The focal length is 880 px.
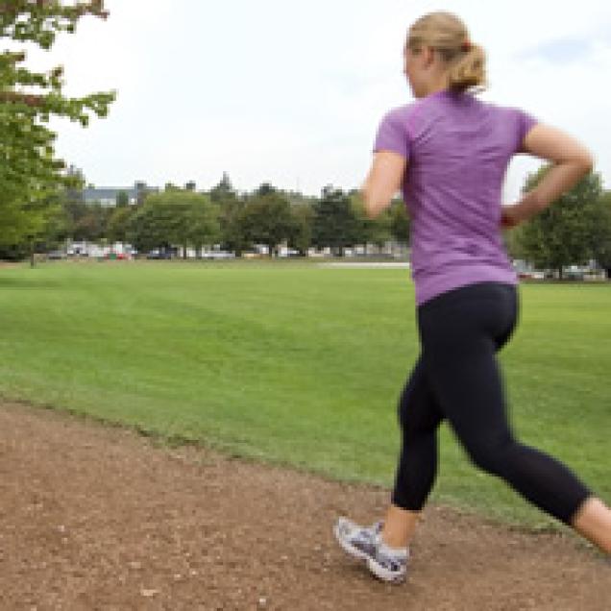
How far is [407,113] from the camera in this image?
3.06 metres

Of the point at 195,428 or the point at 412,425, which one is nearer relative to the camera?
the point at 412,425

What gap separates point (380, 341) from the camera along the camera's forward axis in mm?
19781

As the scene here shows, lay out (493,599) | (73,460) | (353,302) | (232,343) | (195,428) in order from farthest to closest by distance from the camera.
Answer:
(353,302)
(232,343)
(195,428)
(73,460)
(493,599)

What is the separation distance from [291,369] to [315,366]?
24.8 inches

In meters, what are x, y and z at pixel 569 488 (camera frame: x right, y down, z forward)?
(0.91, 0.63, 3.04)

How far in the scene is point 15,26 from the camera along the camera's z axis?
1686 centimetres

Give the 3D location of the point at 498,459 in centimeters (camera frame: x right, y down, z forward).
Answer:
(67, 54, 308)

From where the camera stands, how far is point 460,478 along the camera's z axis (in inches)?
285

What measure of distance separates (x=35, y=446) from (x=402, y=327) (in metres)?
18.2

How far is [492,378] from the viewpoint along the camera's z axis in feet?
10.1

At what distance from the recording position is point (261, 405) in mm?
10938

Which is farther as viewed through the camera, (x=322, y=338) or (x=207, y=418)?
(x=322, y=338)

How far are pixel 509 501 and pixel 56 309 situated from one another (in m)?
21.2

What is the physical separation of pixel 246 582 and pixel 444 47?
7.11ft

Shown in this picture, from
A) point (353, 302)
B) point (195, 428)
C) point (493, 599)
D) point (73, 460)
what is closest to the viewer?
point (493, 599)

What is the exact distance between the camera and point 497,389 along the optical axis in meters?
3.08

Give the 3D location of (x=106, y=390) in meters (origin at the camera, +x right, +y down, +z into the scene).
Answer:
(-2.44, 1.04, 10.80)

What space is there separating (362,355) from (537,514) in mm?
11836

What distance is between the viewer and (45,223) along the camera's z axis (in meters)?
46.9

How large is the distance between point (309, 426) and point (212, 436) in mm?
2414

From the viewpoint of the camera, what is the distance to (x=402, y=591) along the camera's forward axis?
358cm
